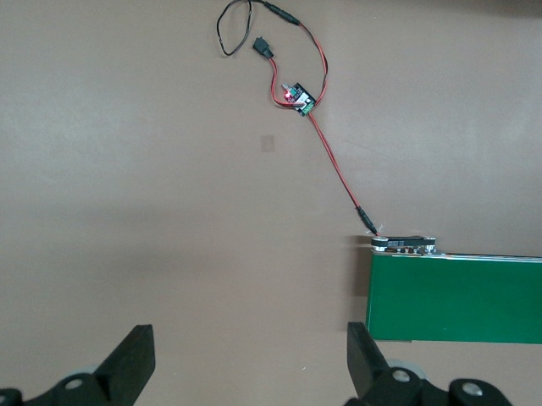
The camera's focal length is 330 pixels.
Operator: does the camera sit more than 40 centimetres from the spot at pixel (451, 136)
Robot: yep
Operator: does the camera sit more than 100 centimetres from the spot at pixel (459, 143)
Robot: nope
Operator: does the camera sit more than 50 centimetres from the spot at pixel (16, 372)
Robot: yep
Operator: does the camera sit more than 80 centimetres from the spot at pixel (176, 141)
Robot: nope
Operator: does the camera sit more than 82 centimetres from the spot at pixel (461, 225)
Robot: nope
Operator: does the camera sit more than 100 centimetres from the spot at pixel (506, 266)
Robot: nope
